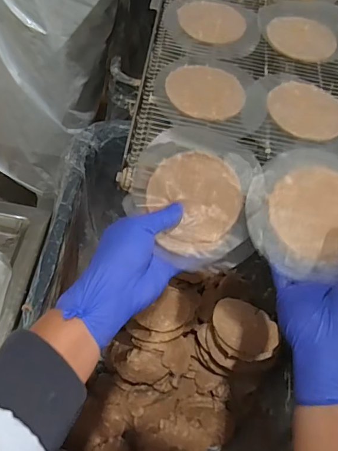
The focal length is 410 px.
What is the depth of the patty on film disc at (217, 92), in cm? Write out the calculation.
Edge pixels: (153, 84), (266, 112)
True size ≈ 12.9 cm
Apparent size = √((266 − 153)² + (112 − 84)²) = 116 px
Distance = focal length × true size / apparent size = 410 × 12.9 / 116 = 45.6 cm
